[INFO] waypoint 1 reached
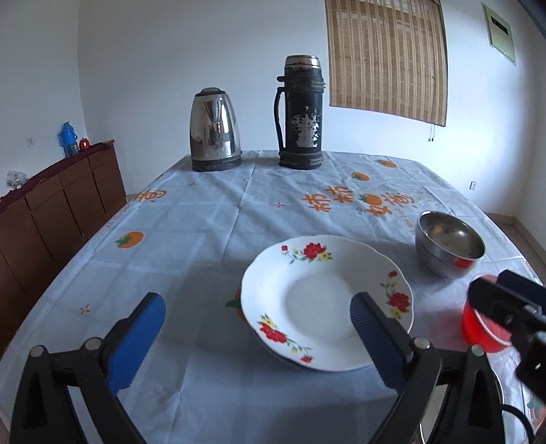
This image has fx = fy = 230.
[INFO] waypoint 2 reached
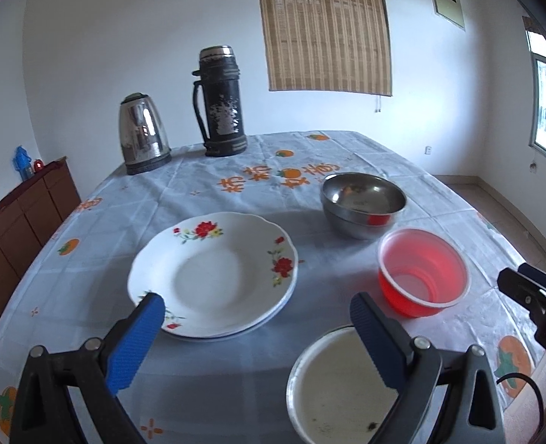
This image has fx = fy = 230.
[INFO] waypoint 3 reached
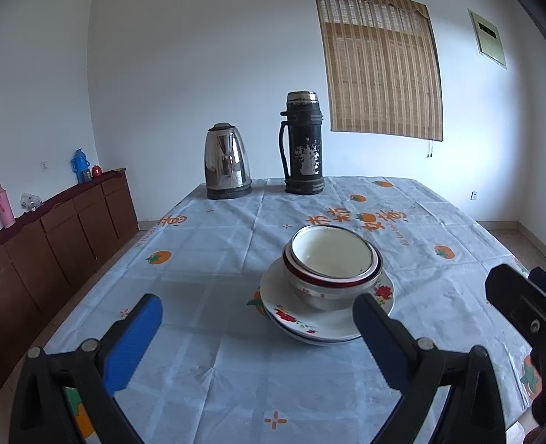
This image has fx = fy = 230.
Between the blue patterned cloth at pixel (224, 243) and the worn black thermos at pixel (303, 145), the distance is 393 mm.
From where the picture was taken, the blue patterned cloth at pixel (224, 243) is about 480 mm away.
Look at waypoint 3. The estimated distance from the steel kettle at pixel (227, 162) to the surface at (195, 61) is 1650 mm.
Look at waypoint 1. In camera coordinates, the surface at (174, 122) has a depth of 1825 mm.
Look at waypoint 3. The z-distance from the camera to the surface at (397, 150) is 1846 mm.
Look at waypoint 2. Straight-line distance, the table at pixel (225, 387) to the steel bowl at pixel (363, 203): 295 mm.
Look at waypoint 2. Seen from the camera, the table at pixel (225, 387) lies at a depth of 155 mm.
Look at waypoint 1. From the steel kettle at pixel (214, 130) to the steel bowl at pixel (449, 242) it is 624 mm.
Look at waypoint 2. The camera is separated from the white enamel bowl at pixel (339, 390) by 147 mm.
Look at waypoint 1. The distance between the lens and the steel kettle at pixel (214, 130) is 608 mm.
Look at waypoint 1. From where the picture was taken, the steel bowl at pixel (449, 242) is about 287 mm away.
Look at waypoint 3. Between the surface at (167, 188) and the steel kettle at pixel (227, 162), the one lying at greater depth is the surface at (167, 188).
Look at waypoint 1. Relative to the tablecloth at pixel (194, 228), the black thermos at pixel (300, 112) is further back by 181 mm.
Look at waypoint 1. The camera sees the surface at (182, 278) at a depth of 283 mm.
